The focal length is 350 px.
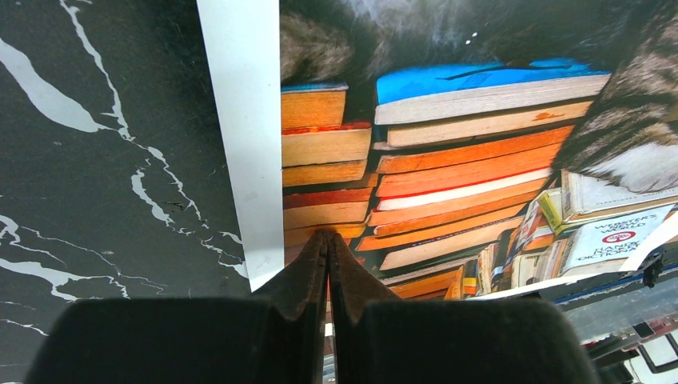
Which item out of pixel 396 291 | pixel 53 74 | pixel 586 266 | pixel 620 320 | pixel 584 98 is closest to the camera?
pixel 53 74

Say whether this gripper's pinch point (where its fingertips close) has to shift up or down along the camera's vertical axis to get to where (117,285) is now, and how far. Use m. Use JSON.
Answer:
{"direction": "down", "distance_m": 0.019}

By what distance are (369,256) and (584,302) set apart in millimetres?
372

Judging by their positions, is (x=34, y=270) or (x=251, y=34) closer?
(x=251, y=34)

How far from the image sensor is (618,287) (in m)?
0.37

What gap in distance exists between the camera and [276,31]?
77mm

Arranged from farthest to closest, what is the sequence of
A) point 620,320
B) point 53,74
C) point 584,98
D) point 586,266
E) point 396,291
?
1. point 620,320
2. point 586,266
3. point 396,291
4. point 584,98
5. point 53,74

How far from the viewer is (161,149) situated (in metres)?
0.10

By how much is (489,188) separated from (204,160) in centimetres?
11.6

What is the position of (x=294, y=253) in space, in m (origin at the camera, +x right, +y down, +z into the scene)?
(-0.017, 0.026, 0.153)

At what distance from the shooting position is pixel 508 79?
10.3 centimetres

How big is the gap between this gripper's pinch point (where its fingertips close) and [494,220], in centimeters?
8.7

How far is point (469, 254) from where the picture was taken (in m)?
0.20

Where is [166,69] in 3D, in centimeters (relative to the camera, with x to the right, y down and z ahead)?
(-3.8, -2.9, 7.9)

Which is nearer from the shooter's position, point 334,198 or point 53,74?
point 53,74

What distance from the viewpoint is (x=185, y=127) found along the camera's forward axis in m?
0.09

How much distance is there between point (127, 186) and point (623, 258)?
14.07 inches

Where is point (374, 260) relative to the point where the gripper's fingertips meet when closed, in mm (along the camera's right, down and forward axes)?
(23, 15, 25)

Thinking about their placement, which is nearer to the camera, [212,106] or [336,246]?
[212,106]

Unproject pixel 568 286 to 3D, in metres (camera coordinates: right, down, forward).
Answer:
(0.221, 0.086, 0.320)

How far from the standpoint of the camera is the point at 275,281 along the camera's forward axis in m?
0.09

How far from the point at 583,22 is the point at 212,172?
0.11 metres

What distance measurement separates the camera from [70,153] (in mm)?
89

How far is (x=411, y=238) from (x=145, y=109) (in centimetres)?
12.4

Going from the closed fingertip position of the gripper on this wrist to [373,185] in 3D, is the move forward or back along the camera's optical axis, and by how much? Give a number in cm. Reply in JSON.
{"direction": "back", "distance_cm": 2.2}

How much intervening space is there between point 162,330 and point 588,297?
1.530 feet

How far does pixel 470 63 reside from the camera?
95 millimetres
